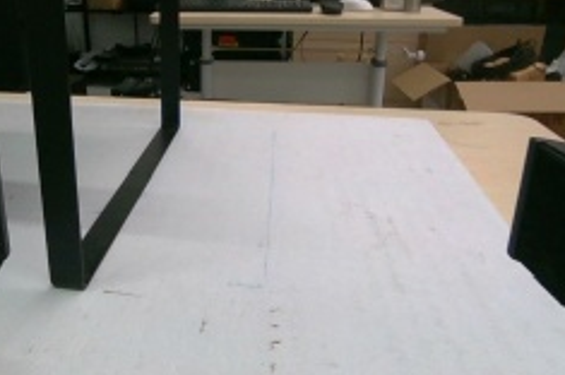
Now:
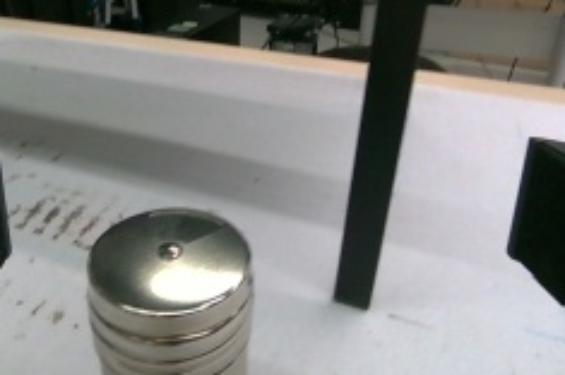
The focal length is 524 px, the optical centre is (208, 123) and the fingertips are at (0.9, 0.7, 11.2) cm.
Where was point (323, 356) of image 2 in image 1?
[24, 336]
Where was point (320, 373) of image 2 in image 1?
[17, 350]
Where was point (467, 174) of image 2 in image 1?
[218, 172]
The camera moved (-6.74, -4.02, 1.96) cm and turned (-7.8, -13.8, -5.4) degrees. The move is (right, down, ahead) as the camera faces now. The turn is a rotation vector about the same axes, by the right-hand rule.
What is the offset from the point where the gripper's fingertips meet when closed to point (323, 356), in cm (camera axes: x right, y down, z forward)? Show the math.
Match in image 1: (24, 336)
Lens distortion: small
Corrected for the turn = (24, 336) rotated by (7.8, 13.8, 5.4) degrees = (148, 237)
Shift in x = 148 − 323 = -175 px
Pixels from centre = 148 − 208 = -60 px
Depth = (focal length × move right − pixels from centre × move ahead) / shift = (524 × (-6.74) − (-60) × 1.96) / (-175) = (-3531.76 − (-117.6)) / (-175) = -3414.16 / (-175) = 19.5 cm
Right of the camera = (x − centre x) × depth / focal length = (323 − 208) × 19.5 / 524 = 4.3 cm
Down from the camera = (y − centre y) × depth / focal length = (356 − 123) × 19.5 / 524 = 8.7 cm
From the fingertips = (right, down, depth) − fingertips = (4.3, 8.7, 19.5) − (0.9, 0.7, 11.2) = (3.4, 8.0, 8.3) cm
Would closing now pinch that exact spot? no
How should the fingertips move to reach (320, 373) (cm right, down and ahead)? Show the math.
Match in image 1: (17, 350)
Lens distortion: small
Corrected for the turn = (17, 350) rotated by (7.8, 13.8, 5.4) degrees = (141, 248)
Shift in x = 141 − 320 = -179 px
Pixels from centre = 141 − 208 = -67 px
Depth = (focal length × move right − pixels from centre × move ahead) / shift = (524 × (-6.74) − (-67) × 1.96) / (-179) = (-3531.76 − (-131.32)) / (-179) = -3400.44 / (-179) = 19.0 cm
Right of the camera = (x − centre x) × depth / focal length = (320 − 208) × 19.0 / 524 = 4.1 cm
Down from the camera = (y − centre y) × depth / focal length = (373 − 123) × 19.0 / 524 = 9.1 cm
From the fingertips = (right, down, depth) − fingertips = (4.1, 9.1, 19.0) − (0.9, 0.7, 11.2) = (3.2, 8.4, 7.8) cm
Would closing now pinch that exact spot? no
